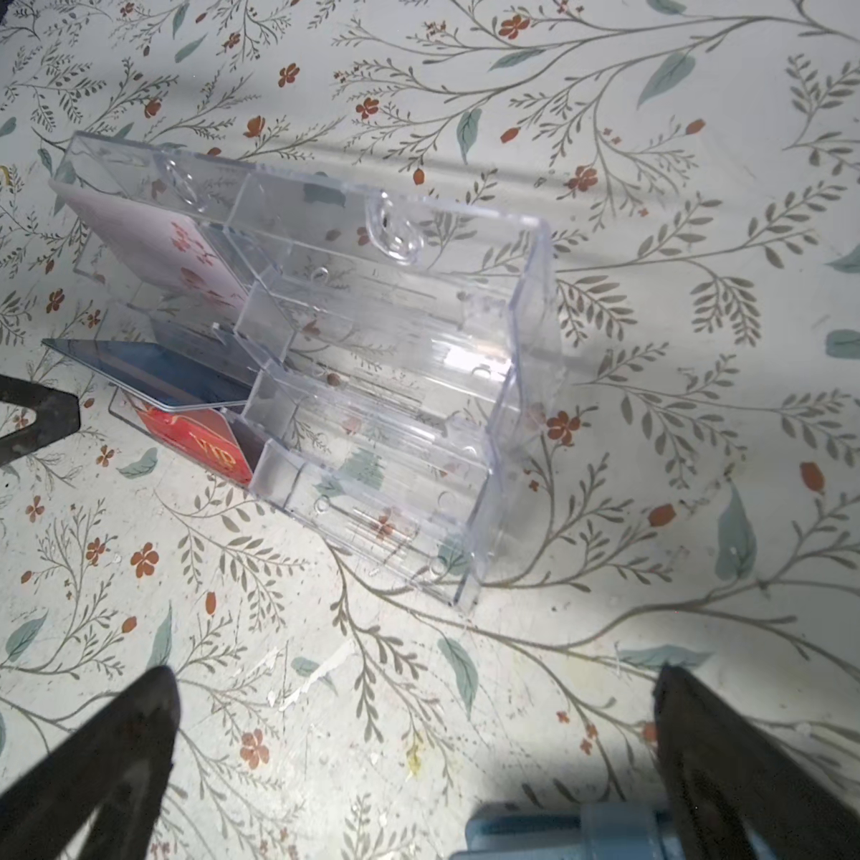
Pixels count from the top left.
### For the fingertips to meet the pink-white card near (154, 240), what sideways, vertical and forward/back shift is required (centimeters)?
9.8 to the left, then 6.2 up, then 13.3 forward

